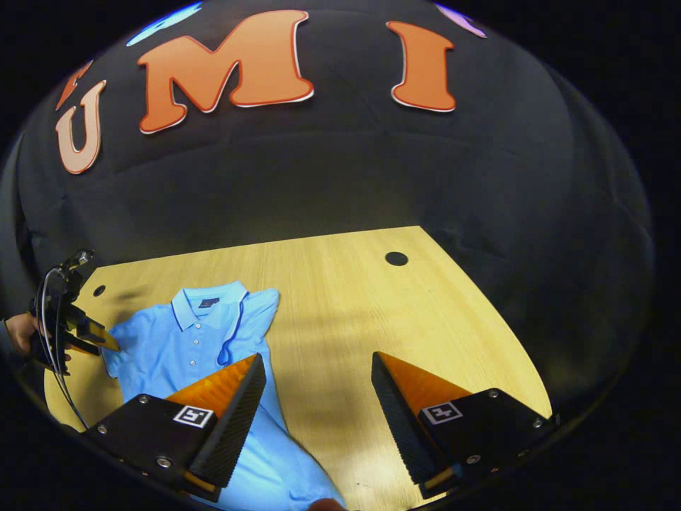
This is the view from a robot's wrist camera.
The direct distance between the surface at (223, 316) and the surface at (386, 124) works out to 49.7 centimeters.
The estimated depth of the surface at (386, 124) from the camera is 36.5 centimeters.
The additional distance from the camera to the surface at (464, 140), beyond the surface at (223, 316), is 5.8 centimeters.
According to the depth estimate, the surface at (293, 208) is 48.7 centimeters from the camera.
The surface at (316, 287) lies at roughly 41.6 centimeters from the camera.
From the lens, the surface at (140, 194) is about 35.6 centimeters away.
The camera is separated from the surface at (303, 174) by 42.8 centimeters.
